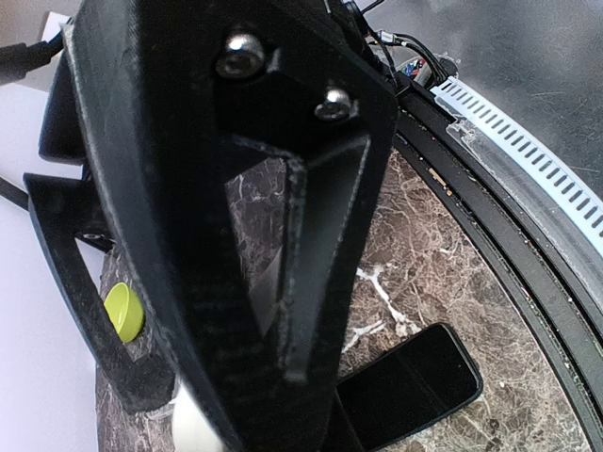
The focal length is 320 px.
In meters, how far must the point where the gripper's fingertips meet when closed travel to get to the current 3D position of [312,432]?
0.048

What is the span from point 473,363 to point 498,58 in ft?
1.212

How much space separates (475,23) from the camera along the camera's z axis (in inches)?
14.74

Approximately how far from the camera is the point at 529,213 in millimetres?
237

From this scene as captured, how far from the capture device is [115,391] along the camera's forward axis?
0.261 ft

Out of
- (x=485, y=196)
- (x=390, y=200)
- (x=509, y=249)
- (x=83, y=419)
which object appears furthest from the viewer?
(x=83, y=419)

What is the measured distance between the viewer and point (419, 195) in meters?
0.321

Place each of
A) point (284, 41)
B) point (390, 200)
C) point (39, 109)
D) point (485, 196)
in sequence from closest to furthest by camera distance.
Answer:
point (284, 41) → point (485, 196) → point (390, 200) → point (39, 109)

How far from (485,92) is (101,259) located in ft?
3.114

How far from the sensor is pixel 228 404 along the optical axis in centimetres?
3.8

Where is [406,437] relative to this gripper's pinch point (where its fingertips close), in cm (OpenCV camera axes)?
(9.0, 11.8, 12.4)

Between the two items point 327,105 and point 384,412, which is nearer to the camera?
point 327,105

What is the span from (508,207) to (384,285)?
14.2 cm

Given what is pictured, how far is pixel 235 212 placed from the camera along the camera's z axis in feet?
1.618

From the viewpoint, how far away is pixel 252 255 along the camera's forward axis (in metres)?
0.427

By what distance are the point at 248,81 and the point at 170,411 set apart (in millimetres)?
470

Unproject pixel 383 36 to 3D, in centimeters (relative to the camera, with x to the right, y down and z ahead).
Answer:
(14.8, -31.2, 45.2)

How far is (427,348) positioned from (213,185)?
256 mm

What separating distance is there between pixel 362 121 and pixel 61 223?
0.095 metres

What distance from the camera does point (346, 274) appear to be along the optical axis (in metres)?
0.057

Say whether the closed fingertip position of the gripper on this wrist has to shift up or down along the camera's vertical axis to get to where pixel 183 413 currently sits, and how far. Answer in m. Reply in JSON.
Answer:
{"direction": "up", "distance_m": 0.016}

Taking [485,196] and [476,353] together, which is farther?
[485,196]

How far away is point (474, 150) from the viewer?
0.984 feet

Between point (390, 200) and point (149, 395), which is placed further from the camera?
point (390, 200)

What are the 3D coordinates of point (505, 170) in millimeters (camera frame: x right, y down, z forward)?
(209, -56, 269)

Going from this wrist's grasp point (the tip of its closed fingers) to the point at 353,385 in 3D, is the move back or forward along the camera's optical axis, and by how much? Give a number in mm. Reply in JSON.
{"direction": "forward", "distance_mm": 168}

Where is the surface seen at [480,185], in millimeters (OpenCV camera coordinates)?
(189, -43, 290)
